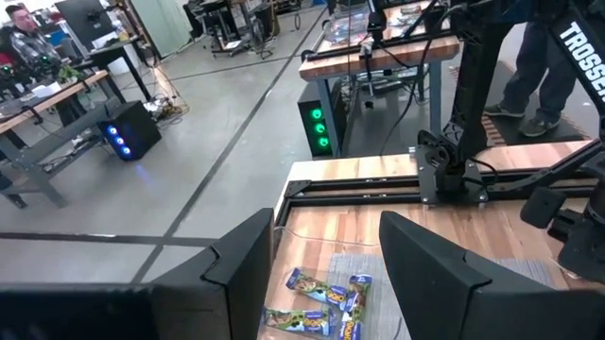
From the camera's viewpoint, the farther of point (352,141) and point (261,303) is point (352,141).
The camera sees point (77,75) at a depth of 3.1 metres.
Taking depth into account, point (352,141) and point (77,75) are 2.9 metres apart.
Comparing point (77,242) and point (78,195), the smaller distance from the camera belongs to point (77,242).
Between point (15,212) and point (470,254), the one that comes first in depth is point (470,254).
